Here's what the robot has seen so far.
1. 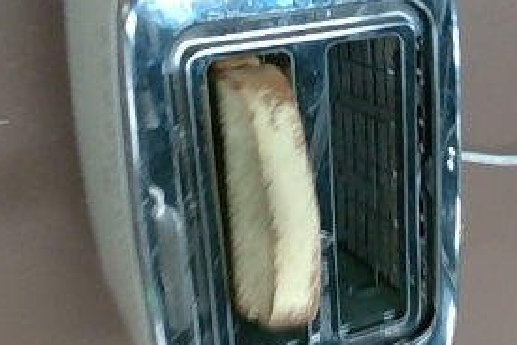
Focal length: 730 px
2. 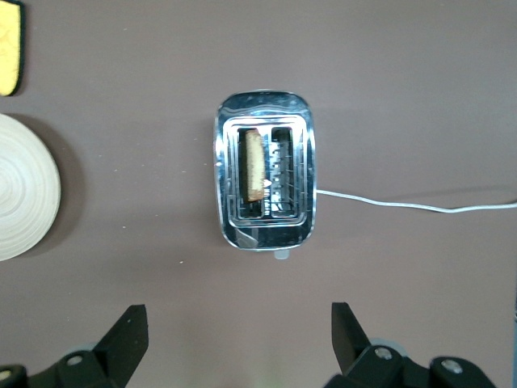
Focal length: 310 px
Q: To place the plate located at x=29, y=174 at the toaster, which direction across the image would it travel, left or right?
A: Right.
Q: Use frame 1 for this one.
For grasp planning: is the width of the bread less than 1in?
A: No.
